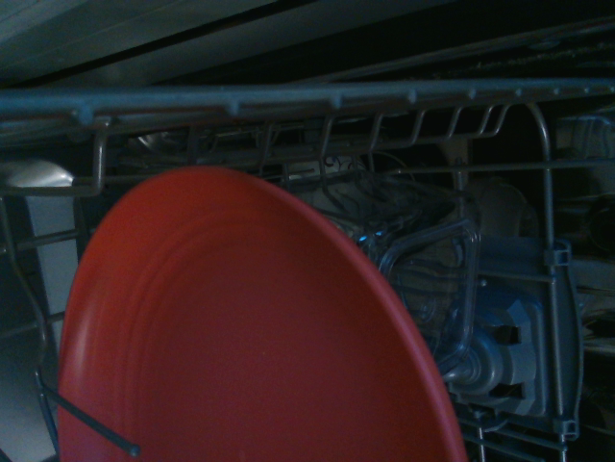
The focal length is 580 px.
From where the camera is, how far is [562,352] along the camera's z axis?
40.8 cm

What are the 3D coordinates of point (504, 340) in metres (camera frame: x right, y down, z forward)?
(0.142, 0.083, 0.426)

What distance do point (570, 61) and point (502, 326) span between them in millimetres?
187

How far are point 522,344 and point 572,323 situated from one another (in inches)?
1.42

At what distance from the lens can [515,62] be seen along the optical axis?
0.391m

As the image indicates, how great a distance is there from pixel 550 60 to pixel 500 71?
0.034m

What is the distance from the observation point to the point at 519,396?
0.426 metres

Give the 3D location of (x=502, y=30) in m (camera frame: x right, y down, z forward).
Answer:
(0.120, -0.121, 0.366)

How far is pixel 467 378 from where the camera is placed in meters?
0.423

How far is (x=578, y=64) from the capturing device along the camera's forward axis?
37.6cm

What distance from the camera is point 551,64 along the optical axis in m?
0.382

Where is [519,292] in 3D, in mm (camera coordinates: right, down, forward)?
(153, 48, 427)

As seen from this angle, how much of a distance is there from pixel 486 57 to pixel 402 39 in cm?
6.2

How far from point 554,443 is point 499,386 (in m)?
0.053

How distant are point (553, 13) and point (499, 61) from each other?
6.0 cm

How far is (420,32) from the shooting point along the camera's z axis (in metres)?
0.408

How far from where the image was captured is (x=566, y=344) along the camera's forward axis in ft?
1.337

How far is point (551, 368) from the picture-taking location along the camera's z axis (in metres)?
0.412
